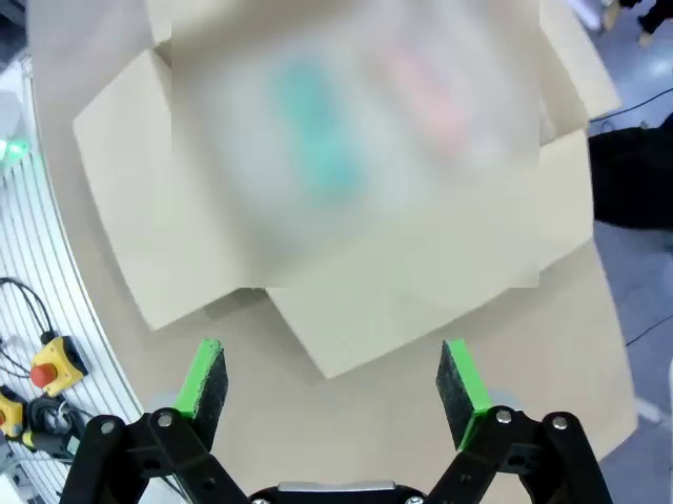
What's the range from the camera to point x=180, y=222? about 30.4 centimetres
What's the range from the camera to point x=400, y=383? about 41.0 centimetres
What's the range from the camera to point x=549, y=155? about 30.9 centimetres
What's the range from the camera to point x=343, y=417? about 41.0 centimetres
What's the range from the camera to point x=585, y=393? about 41.2 centimetres
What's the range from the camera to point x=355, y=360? about 36.2 centimetres
